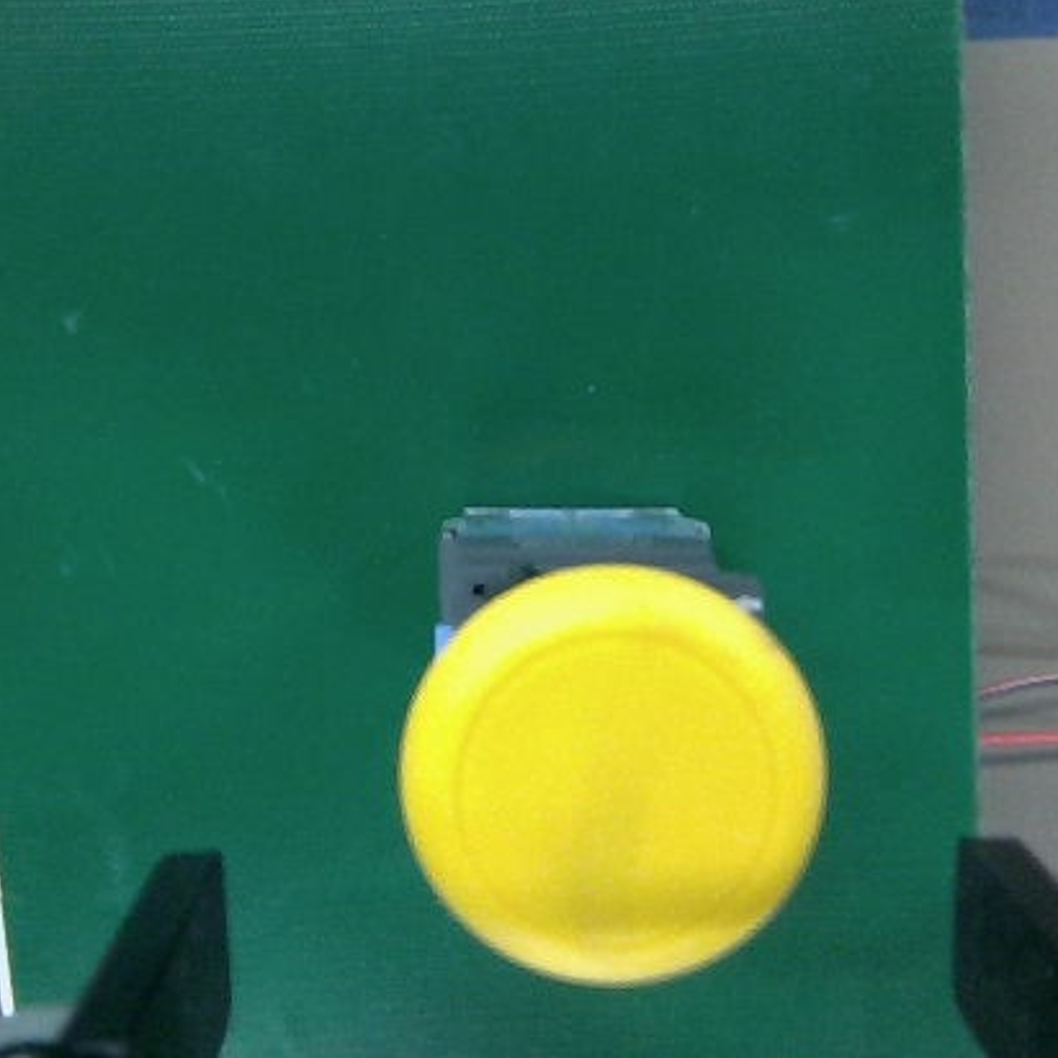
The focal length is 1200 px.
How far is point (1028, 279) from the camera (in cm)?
24.5
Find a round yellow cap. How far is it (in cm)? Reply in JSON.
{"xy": [611, 768], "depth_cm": 13.3}
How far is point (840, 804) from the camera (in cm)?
18.0
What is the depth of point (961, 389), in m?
0.172
